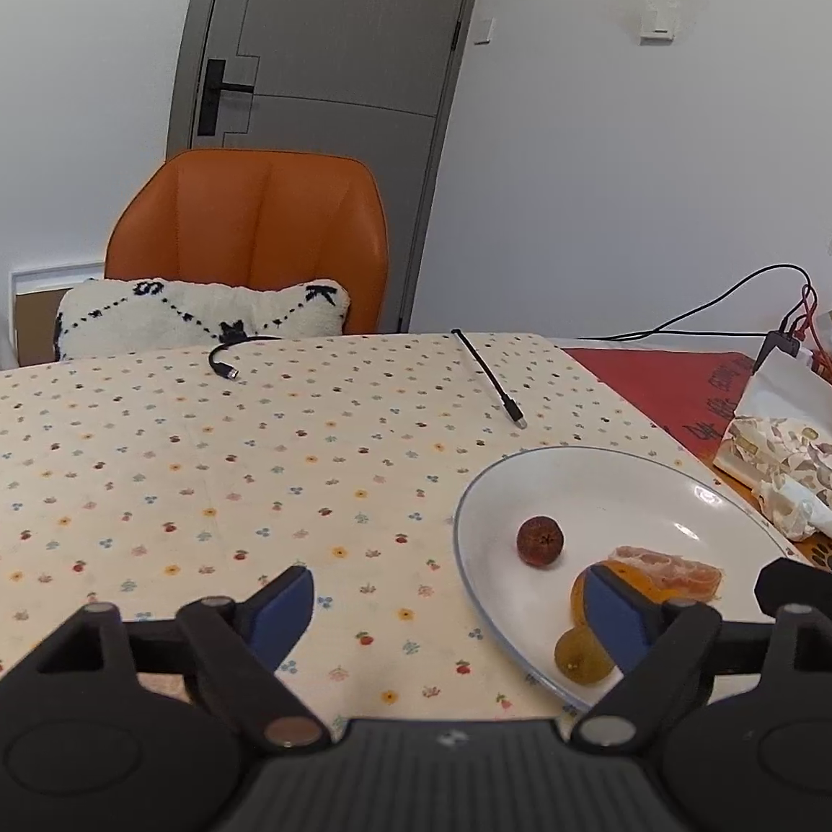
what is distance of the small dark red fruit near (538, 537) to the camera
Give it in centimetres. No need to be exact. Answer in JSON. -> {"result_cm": 28}
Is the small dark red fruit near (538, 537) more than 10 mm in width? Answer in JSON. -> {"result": true}
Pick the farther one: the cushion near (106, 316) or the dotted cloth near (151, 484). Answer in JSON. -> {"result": "cushion"}
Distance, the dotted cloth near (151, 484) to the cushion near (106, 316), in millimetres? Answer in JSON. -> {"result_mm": 538}
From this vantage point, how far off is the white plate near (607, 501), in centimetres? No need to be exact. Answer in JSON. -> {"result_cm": 33}
